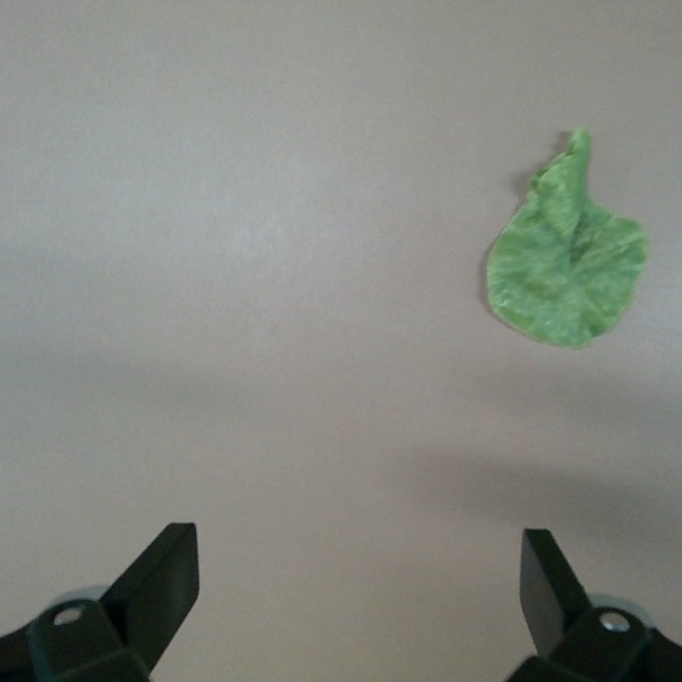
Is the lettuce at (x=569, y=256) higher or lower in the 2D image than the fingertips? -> The lettuce at (x=569, y=256) is higher in the 2D image.
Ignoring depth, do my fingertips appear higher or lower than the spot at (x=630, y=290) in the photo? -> The fingertips are lower in the photo.
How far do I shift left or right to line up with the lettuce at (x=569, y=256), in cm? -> 13.2 cm to the right, more or less.
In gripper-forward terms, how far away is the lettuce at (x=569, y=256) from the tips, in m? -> 0.233 m forward.
